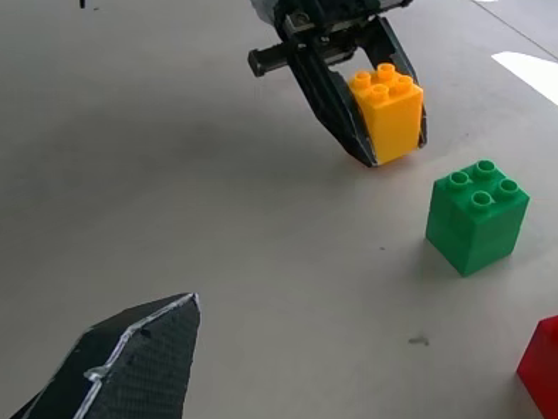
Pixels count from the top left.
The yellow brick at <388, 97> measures 3.1 centimetres across.
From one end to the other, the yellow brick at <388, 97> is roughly 4.7 centimetres.
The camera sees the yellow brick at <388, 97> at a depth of 27.7 centimetres.
